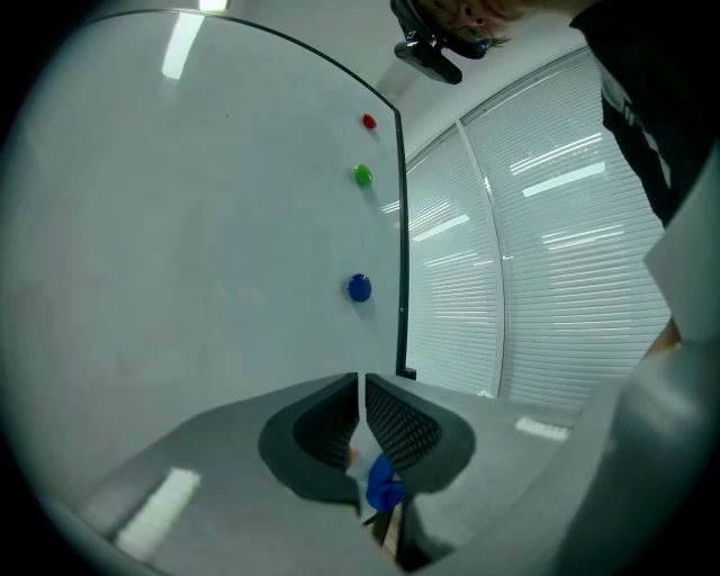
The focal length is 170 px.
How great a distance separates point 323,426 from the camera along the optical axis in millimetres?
67

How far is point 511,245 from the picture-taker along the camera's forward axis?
0.537 metres

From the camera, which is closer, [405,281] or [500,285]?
[405,281]

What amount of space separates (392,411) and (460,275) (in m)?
0.808

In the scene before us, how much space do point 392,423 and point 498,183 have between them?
0.956 m

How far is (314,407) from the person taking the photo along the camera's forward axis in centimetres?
6.4

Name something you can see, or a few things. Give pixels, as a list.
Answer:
- blue magnet (358, 289)
- green magnet (360, 177)
- red magnet (368, 123)

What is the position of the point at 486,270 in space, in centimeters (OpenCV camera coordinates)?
(52.9, -7.6, 62.4)

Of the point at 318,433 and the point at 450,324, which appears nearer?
the point at 318,433

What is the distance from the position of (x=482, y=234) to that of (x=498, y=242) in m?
0.093

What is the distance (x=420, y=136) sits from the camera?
0.989 metres

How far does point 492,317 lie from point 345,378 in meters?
0.726

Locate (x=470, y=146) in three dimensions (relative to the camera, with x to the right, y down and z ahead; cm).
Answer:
(59.9, -78.1, 67.5)

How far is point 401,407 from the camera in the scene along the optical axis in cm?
7.0

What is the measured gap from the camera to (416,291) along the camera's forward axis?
3.143 ft

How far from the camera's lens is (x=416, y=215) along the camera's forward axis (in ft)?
3.348

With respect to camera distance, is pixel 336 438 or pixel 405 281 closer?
pixel 336 438

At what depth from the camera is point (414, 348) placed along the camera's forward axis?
91.9cm
